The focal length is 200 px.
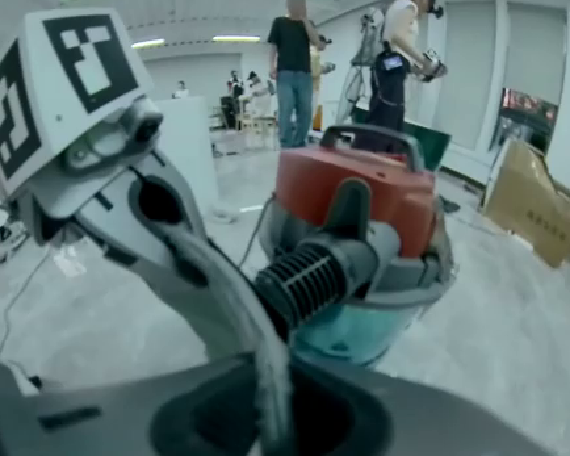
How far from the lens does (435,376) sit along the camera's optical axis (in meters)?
0.358

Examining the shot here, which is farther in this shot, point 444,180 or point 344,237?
point 444,180

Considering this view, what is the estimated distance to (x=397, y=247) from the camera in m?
0.181

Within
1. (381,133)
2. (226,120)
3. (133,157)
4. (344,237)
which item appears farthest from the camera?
(226,120)

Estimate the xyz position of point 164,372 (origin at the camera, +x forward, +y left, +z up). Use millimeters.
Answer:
(352, 293, -343)

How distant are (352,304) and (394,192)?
117 millimetres

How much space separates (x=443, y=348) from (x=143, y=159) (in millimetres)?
752

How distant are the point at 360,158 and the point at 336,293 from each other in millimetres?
168

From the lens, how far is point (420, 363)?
39.4 cm

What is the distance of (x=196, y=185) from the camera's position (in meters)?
0.944

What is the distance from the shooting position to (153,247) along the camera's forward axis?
0.371ft

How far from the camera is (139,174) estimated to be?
12.2cm

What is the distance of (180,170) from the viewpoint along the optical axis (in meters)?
0.859

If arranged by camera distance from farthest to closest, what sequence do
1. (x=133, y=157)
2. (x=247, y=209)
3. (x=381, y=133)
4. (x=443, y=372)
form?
(x=247, y=209)
(x=443, y=372)
(x=381, y=133)
(x=133, y=157)

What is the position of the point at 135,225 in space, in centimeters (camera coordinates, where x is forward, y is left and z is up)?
(10.7, 9.4, 0.4)

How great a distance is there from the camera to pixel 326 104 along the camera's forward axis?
150.55 inches

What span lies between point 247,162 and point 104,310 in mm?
1888

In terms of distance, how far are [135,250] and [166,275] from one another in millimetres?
28

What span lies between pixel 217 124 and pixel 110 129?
7.712 meters

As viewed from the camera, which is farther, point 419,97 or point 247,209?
point 419,97

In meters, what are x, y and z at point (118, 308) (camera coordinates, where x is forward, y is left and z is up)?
(0.489, 0.546, -0.247)

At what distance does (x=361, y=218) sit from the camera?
14.9cm

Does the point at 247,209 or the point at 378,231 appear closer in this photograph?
the point at 378,231
